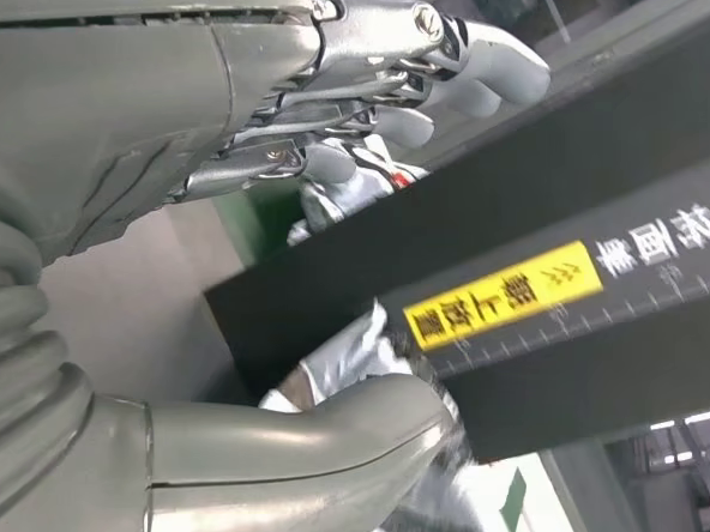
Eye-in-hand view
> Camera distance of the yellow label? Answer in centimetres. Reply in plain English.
The camera sees the yellow label at a depth of 24.7 cm.
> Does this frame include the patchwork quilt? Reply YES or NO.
NO
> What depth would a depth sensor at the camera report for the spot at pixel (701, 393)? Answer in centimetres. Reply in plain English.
The spot at pixel (701, 393) sits 21.3 cm from the camera.
